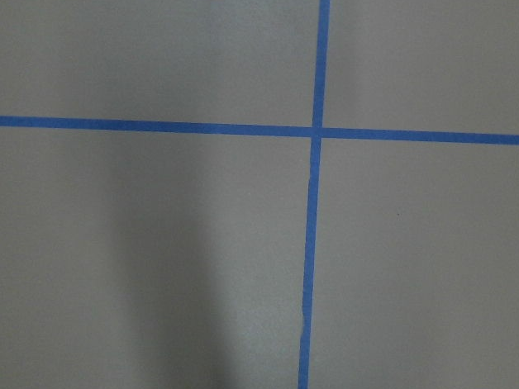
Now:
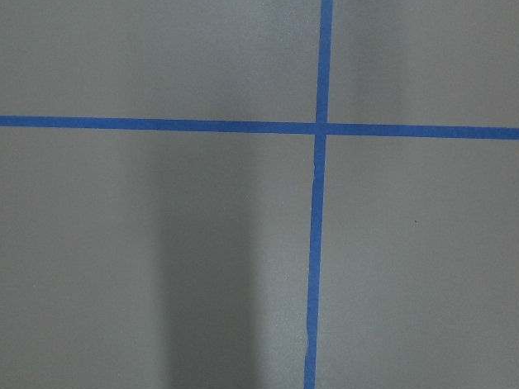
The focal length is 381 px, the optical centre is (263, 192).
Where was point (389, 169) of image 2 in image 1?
[377, 169]
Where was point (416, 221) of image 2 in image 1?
[400, 215]
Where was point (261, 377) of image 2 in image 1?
[261, 356]
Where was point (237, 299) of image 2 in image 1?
[239, 286]
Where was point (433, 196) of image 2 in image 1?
[415, 194]
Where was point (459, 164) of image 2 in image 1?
[438, 165]
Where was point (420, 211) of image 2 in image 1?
[403, 206]
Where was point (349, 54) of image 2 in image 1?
[343, 65]
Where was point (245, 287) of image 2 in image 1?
[247, 274]
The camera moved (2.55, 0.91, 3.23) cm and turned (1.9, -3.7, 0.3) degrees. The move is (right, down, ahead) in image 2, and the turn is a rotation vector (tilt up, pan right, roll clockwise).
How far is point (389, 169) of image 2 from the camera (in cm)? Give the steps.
Same point in image 1: (377, 169)
Lens distortion: small
With the camera's turn undone = (377, 169) rotated by (-1.9, 3.7, -0.3) degrees = (404, 181)
Parallax in x = 404 − 389 = 15 px
Pixels from centre = 404 − 263 = 141 px
Depth = (focal length × move right − pixels from centre × move ahead) ÷ parallax = (381 × 2.55 − 141 × 3.23) ÷ 15 = (971.55 − 455.43) ÷ 15 = 516.12 ÷ 15 = 34.4 cm
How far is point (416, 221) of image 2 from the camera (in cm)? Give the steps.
Same point in image 1: (400, 215)
Lens distortion: small
With the camera's turn undone = (400, 215) rotated by (-1.9, 3.7, -0.3) degrees = (429, 228)
Parallax in x = 429 − 416 = 13 px
Pixels from centre = 429 − 263 = 166 px
Depth = (focal length × move right − pixels from centre × move ahead) ÷ parallax = (381 × 2.55 − 166 × 3.23) ÷ 13 = (971.55 − 536.18) ÷ 13 = 435.37 ÷ 13 = 33.5 cm
